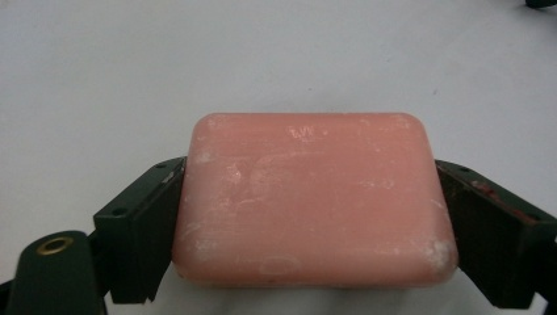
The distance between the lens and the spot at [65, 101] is 133 millimetres.
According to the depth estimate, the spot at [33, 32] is 155 millimetres from the camera.
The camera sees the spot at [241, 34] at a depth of 152 millimetres.
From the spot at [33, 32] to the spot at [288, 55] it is 140 millimetres.
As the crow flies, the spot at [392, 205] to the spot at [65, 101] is 148 millimetres.
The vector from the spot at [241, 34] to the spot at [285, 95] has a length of 48 millimetres.
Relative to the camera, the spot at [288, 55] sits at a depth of 145 millimetres.
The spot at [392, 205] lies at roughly 73 millimetres from the camera.
